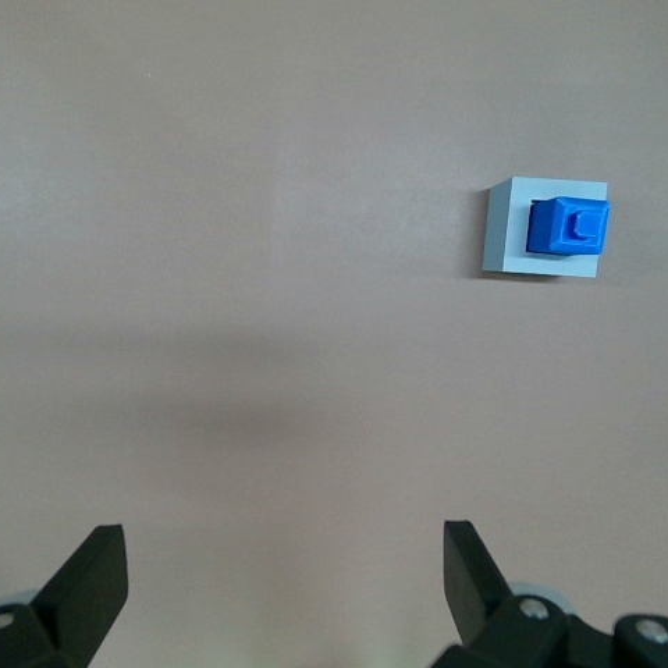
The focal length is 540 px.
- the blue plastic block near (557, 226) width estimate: 4.8 cm
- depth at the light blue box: 52.0 cm
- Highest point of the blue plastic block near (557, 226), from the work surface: 13.6 cm
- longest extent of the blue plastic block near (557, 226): 7.0 cm
